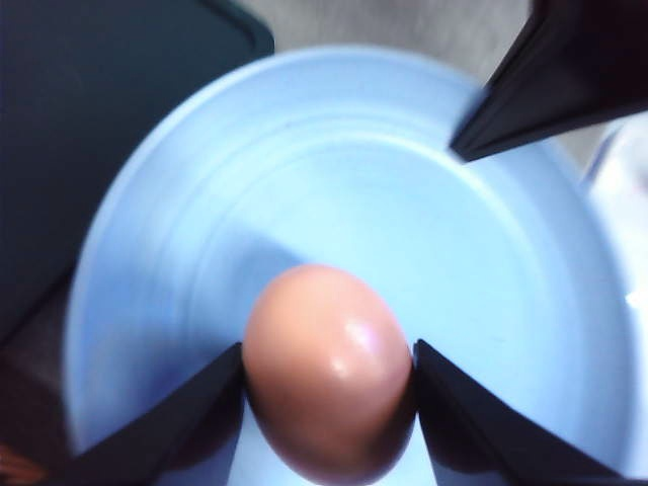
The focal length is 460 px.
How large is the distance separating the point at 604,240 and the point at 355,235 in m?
0.110

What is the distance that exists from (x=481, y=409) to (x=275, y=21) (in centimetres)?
28.6

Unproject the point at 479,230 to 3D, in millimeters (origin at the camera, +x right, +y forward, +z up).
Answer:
(62, 200, 5)

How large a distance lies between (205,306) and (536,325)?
0.437 ft

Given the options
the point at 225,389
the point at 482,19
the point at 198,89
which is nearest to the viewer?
the point at 225,389

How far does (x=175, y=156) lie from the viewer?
0.157 metres

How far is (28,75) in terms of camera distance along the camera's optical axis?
25.8 centimetres

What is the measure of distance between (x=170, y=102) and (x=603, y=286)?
0.243 meters

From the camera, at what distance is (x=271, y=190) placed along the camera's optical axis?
0.609ft

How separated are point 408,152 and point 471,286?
63 mm

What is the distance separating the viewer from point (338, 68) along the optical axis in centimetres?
17.6

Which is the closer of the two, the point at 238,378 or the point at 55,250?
the point at 238,378

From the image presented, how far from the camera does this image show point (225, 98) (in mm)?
162

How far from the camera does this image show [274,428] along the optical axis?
4.42 inches

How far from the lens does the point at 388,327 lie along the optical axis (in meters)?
0.122

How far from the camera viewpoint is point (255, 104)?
170mm

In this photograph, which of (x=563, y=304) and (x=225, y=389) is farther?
(x=563, y=304)

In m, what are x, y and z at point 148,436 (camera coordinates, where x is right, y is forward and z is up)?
(-0.032, 0.079, -0.033)

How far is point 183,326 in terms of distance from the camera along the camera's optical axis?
0.525ft

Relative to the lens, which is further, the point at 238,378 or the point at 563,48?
the point at 563,48

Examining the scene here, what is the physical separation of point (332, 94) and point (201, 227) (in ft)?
0.237

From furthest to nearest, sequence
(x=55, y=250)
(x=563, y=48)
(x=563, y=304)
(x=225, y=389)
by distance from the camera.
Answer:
(x=55, y=250)
(x=563, y=304)
(x=563, y=48)
(x=225, y=389)

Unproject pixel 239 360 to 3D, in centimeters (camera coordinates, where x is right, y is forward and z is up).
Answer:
(-2.4, 11.3, -2.9)
